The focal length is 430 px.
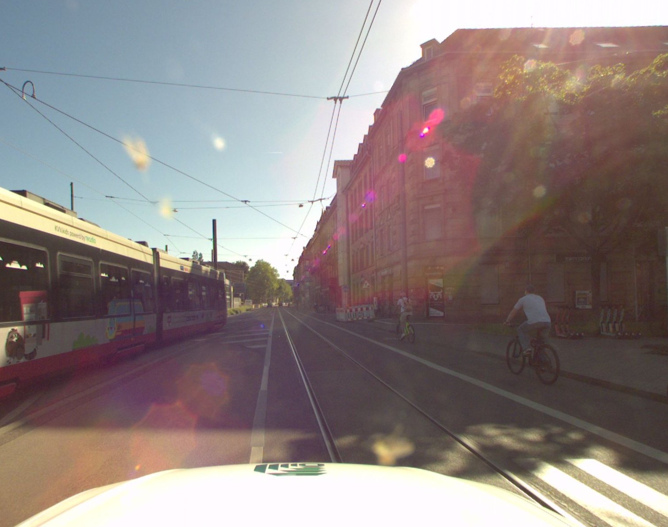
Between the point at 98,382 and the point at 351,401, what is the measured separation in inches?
195

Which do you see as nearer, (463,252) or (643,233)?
(643,233)

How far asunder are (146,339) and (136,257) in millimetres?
2440

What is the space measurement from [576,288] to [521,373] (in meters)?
20.6

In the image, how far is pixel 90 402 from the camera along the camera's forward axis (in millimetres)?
6075

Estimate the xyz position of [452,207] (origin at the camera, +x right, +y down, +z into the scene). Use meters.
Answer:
(6.68, -3.10, 26.32)

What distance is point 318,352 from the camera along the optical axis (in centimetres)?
1256

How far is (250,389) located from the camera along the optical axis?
720cm

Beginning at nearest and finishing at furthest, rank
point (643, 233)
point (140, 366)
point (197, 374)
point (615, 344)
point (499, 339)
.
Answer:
point (197, 374) → point (140, 366) → point (615, 344) → point (499, 339) → point (643, 233)

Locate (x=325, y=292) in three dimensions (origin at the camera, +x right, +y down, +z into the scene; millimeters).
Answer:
(-1838, 5117, 75615)

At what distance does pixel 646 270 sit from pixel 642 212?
10864 mm

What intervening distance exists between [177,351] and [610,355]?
446 inches

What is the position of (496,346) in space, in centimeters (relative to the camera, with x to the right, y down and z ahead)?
(492, 256, 1381)

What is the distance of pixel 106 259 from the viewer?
9290 mm

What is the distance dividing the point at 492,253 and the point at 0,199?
24612 millimetres

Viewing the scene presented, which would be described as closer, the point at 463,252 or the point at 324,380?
the point at 324,380

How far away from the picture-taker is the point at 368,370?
9417mm

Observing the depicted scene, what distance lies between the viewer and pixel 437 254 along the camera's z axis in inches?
1039

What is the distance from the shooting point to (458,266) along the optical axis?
83.2 feet

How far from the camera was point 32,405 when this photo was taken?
581 cm

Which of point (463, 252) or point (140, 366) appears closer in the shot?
point (140, 366)

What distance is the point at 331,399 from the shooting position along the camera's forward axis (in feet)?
21.8

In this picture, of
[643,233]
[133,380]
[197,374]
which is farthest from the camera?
[643,233]
